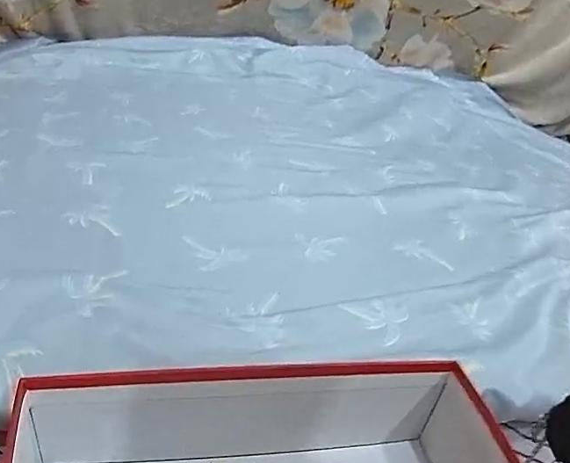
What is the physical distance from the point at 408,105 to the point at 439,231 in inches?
16.79

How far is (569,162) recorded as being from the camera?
0.92 m

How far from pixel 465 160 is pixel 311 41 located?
1.395 feet

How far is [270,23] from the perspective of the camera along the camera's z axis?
963 millimetres

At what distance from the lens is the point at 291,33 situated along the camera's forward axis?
3.224 feet

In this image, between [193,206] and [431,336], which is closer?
[431,336]

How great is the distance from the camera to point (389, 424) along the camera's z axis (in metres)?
0.29

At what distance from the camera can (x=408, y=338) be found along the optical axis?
0.34 metres

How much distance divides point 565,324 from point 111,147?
448 mm

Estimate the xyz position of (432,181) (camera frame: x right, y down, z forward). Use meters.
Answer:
(0.170, -0.062, 0.610)

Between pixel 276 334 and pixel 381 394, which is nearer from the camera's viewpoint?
pixel 381 394

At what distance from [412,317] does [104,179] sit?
0.921ft

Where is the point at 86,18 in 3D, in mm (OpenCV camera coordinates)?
(-335, -399, 878)

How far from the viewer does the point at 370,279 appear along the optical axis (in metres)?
0.39

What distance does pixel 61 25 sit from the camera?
0.87m

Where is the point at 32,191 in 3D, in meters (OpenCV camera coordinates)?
(-0.207, -0.040, 0.416)

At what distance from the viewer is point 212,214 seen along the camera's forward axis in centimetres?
43.2

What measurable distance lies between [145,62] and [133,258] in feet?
1.87

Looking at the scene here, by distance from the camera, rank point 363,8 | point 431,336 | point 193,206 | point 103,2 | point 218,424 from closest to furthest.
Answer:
1. point 218,424
2. point 431,336
3. point 193,206
4. point 103,2
5. point 363,8

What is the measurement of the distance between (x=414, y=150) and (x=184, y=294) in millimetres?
456

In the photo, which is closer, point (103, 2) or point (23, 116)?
point (23, 116)

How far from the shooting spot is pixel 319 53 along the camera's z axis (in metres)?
0.96

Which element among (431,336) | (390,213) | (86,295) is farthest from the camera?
(390,213)
